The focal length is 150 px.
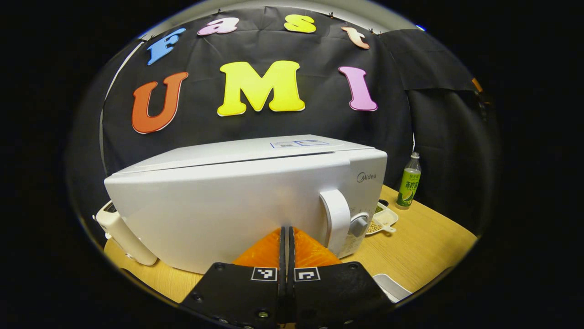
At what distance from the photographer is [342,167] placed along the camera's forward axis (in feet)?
0.443

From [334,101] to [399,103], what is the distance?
1.446 feet

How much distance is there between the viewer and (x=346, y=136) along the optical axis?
1.981 ft

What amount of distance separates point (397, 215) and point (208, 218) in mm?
439

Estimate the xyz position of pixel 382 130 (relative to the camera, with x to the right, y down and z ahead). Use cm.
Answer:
(46.1, -20.1, 61.4)

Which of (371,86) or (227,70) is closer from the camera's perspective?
(227,70)

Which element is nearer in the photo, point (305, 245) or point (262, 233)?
point (305, 245)

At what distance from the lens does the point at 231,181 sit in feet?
0.366

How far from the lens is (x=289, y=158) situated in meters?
0.134

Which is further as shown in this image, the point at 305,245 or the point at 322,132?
the point at 322,132

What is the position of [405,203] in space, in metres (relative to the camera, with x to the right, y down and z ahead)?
(0.361, 0.134, 0.340)

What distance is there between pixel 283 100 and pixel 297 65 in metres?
0.223

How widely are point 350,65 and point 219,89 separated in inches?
25.34

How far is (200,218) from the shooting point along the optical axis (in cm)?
11.4

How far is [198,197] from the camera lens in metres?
0.108

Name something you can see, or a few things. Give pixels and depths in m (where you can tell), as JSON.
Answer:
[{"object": "round knob", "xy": [359, 224], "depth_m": 0.163}, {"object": "white appliance", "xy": [125, 235]}, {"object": "microwave oven", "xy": [246, 201], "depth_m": 0.120}, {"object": "door handle", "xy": [336, 219], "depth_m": 0.119}]

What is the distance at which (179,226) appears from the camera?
0.364 ft

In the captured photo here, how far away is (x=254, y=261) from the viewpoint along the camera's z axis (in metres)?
0.079
